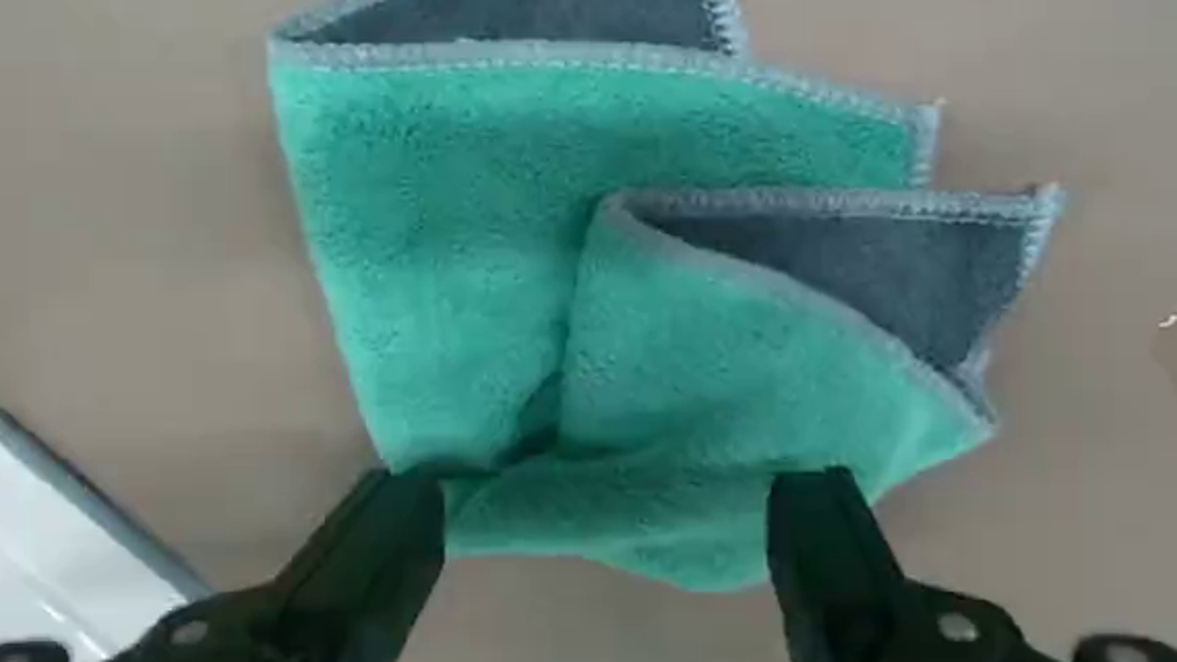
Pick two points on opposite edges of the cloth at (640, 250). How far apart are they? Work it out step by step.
True size ≈ 14.0 cm
Opposite edges: (350, 374), (936, 125)
Size in the image = √((936 - 350)² + (374 - 125)²) = 637 px
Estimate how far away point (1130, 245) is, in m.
0.184
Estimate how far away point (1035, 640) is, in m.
0.215
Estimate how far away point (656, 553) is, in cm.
17.9
